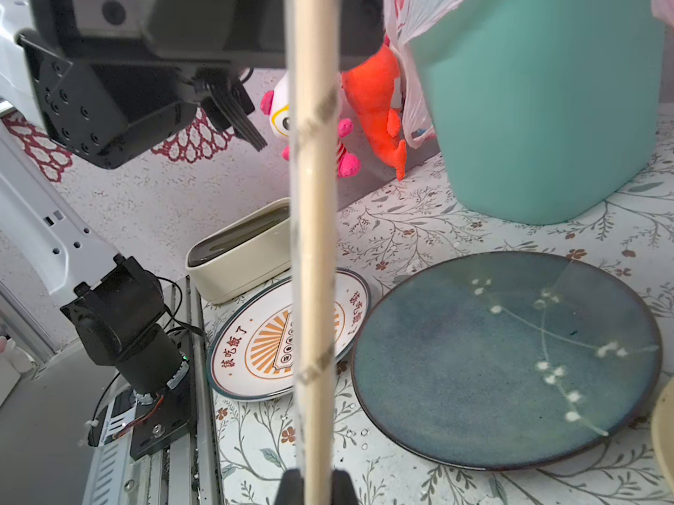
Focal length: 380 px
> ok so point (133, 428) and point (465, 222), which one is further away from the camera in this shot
point (465, 222)
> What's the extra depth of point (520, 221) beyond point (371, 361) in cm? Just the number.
12.9
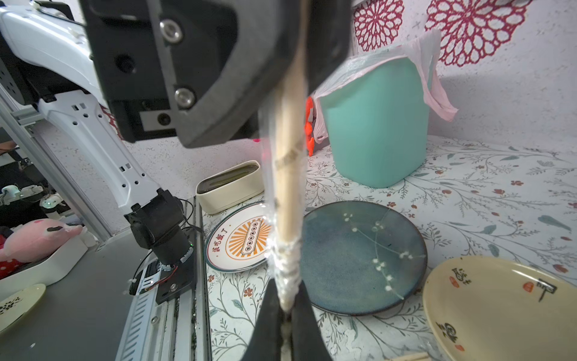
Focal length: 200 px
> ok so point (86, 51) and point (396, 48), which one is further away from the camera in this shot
point (396, 48)
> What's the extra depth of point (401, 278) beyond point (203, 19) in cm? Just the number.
19.7
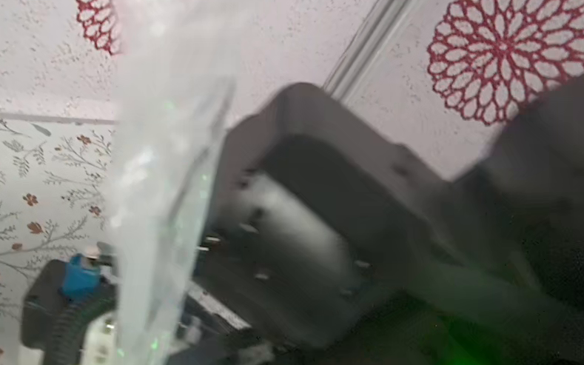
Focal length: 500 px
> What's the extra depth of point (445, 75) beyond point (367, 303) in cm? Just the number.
78.4
